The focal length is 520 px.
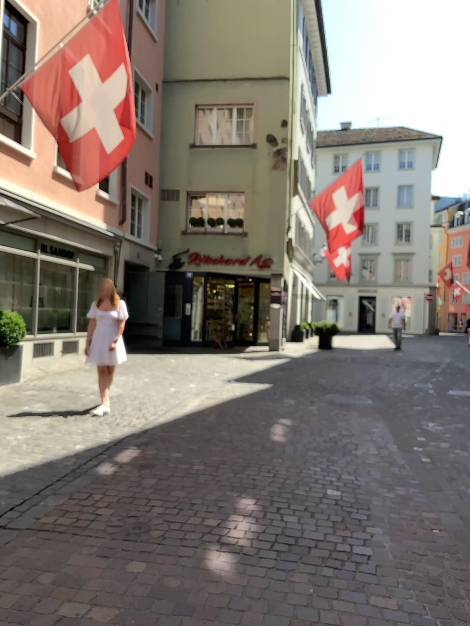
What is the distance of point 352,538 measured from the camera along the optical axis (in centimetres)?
315

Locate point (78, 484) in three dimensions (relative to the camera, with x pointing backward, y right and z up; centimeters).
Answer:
(-391, -118, -129)

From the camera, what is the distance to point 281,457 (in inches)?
187

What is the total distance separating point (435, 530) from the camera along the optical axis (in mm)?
3367

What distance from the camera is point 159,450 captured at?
4840mm

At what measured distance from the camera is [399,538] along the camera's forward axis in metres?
3.20

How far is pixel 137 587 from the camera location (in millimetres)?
2498

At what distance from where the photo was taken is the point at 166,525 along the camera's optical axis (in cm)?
321

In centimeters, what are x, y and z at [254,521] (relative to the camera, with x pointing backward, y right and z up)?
(-334, 12, -134)

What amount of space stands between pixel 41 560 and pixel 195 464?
185 cm

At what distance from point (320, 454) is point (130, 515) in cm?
212

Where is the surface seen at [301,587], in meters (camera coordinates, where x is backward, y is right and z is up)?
(-2.55, 0.32, -1.34)

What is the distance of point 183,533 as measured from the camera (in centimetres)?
311

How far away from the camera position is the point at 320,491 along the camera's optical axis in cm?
394
